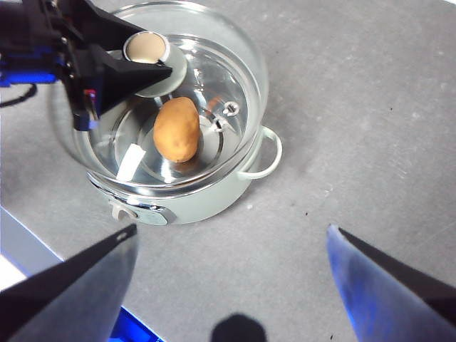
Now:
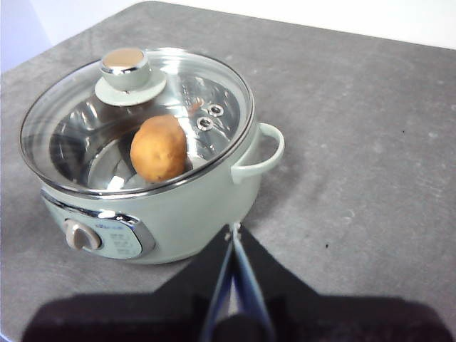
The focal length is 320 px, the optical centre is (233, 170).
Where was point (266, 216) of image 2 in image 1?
[262, 185]
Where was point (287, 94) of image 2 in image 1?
[294, 52]
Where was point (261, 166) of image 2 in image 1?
[261, 174]
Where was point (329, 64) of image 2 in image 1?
[340, 15]
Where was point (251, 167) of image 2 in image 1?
[253, 174]
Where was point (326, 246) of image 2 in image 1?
[306, 213]
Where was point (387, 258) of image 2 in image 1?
[349, 227]
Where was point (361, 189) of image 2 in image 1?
[342, 166]
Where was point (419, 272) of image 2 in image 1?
[370, 239]
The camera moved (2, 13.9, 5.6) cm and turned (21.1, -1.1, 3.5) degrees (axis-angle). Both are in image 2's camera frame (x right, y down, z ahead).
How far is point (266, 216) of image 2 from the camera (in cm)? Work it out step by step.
In image 1: (262, 185)
Lens distortion: small
With the camera's turn undone = (262, 185) rotated by (-21.1, 1.1, -3.5) degrees = (276, 309)
Parallax in y = 309 − 216 = 93 px
Pixels from centre = 309 − 170 = 139 px
Depth = (focal length × move down − pixels from centre × move ahead) / parallax = (320 × 13.9 − 139 × 5.6) / 93 = (4448 − 778.4) / 93 = 3669.6 / 93 = 39.5 cm
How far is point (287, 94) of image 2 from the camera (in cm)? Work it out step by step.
In image 1: (294, 52)
Lens distortion: small
With the camera's turn undone = (294, 52) rotated by (-21.1, 1.1, -3.5) degrees = (293, 171)
Parallax in y = 171 − 94 = 77 px
Pixels from centre = 171 − 170 = 1 px
Depth = (focal length × move down − pixels from centre × move ahead) / parallax = (320 × 13.9 − 1 × 5.6) / 77 = (4448 − 5.6) / 77 = 4442.4 / 77 = 57.7 cm
